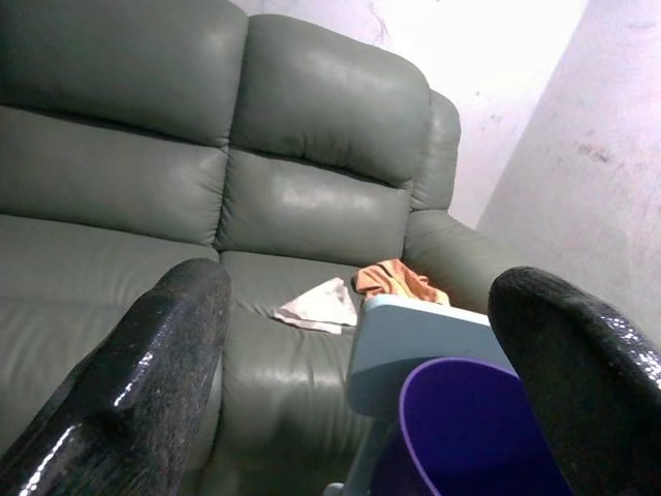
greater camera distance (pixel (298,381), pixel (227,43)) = pixel (227,43)
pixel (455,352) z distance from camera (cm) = 58.6
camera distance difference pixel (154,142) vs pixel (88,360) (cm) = 90.3
